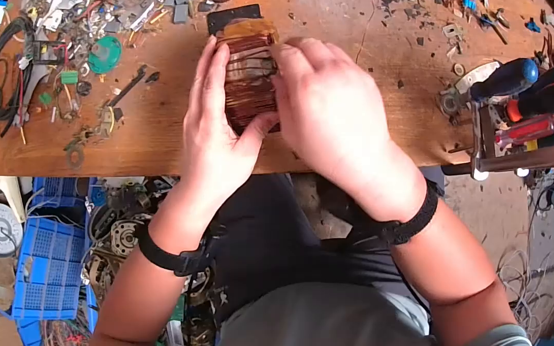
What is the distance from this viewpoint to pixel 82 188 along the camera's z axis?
1.096 metres

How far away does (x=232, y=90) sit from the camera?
307 millimetres

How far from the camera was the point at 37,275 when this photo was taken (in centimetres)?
85.2

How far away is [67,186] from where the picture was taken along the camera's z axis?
3.408 ft

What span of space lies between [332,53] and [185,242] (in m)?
0.235

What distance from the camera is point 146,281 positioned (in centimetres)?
31.6

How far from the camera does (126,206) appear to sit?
765 millimetres

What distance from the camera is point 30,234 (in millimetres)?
832

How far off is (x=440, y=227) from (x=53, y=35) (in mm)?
700

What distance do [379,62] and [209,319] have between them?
68.8 cm

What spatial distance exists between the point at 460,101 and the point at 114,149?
0.527m

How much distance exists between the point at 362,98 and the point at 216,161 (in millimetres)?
148

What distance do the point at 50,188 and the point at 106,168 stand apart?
71.9 centimetres

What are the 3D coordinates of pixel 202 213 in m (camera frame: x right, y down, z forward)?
(-0.075, 0.042, 0.315)

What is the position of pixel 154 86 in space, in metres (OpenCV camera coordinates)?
(-0.187, -0.131, 0.450)

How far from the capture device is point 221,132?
11.47 inches

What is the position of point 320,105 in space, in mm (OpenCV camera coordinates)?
(32, -48, 222)

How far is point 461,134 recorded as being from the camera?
401 millimetres
